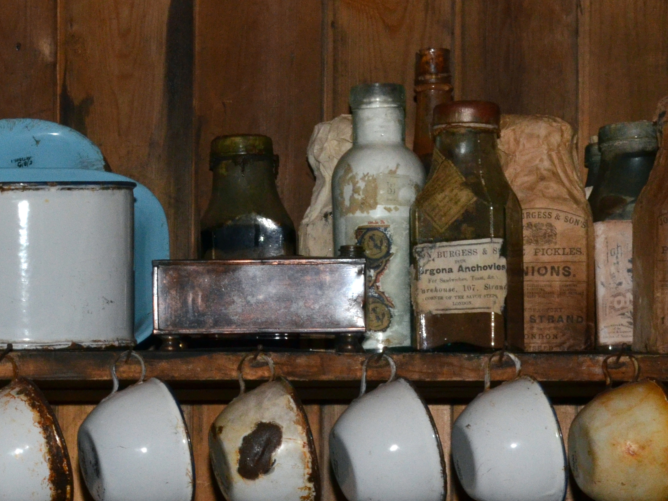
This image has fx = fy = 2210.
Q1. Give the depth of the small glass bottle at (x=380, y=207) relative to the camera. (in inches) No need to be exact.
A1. The depth is 68 inches.

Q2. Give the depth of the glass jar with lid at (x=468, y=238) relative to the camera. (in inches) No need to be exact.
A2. The depth is 66 inches.

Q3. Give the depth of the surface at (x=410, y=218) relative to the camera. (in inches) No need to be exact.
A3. The depth is 68 inches.

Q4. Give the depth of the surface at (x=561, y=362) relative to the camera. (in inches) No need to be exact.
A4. The depth is 66 inches.

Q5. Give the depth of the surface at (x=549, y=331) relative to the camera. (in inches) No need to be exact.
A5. The depth is 68 inches.

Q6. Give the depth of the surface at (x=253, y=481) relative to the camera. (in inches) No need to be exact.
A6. The depth is 64 inches.

